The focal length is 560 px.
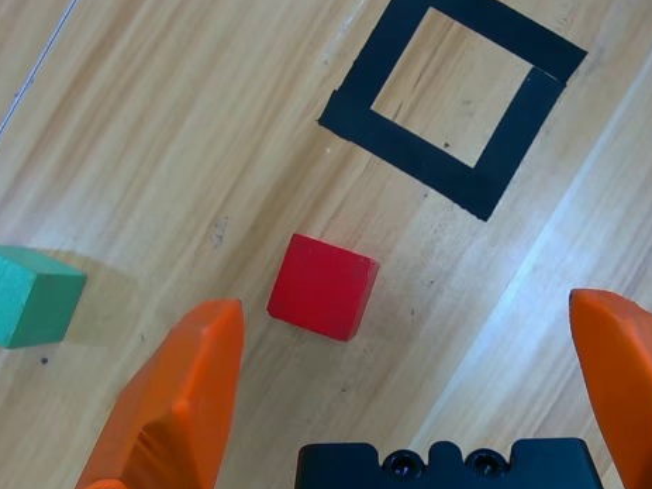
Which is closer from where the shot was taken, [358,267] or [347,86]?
[358,267]

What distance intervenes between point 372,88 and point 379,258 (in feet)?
0.30

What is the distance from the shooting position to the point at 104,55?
0.32 m

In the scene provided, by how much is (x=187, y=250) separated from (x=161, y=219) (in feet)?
0.07

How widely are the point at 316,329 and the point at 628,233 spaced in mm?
165

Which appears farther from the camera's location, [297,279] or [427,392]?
[427,392]

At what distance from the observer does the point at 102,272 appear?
0.31 m

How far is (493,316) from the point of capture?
0.28m

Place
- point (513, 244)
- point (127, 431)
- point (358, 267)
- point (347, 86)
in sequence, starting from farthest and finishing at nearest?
point (347, 86)
point (513, 244)
point (358, 267)
point (127, 431)

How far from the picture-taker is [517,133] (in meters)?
0.28

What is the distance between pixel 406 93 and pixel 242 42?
9.3cm

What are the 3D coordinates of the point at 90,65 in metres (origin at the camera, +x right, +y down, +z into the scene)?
(-0.129, -0.098, 0.324)

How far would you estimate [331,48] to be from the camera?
302mm

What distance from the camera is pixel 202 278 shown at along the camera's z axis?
30.5 centimetres

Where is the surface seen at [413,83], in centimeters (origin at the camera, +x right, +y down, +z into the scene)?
(4.6, -8.4, 29.4)

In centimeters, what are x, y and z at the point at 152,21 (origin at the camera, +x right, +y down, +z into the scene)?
(-9.4, -12.1, 32.0)

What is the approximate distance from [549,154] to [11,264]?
0.27 meters

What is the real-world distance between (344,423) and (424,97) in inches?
6.93

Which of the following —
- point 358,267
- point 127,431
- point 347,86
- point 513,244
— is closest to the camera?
point 127,431

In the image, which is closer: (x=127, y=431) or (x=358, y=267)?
(x=127, y=431)

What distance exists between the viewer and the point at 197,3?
0.32m

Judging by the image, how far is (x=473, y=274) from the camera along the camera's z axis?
11.08 inches

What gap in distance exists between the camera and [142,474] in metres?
0.09
